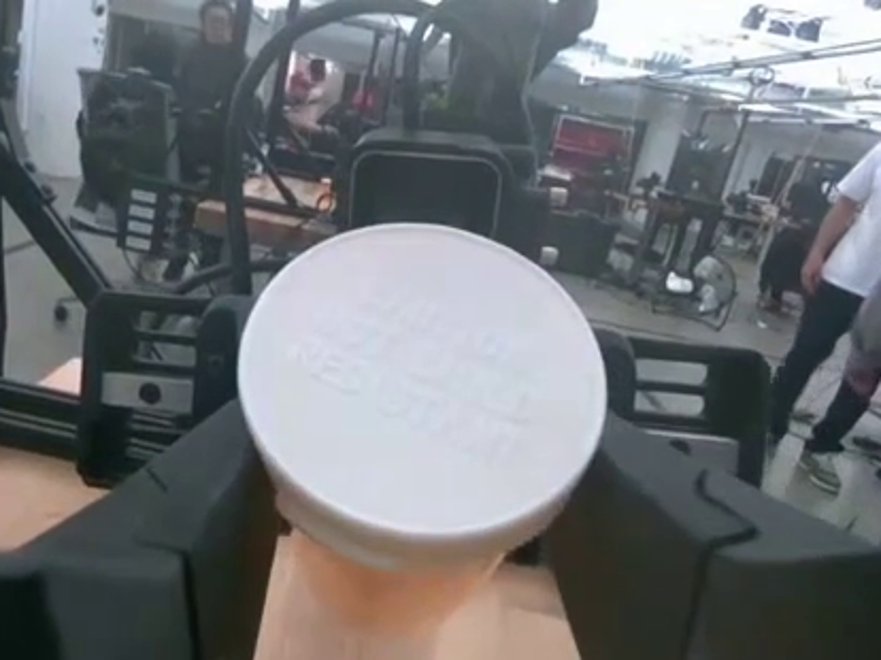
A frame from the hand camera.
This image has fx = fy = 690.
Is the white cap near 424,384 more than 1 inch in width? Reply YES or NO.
YES
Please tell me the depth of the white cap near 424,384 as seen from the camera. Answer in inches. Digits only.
3
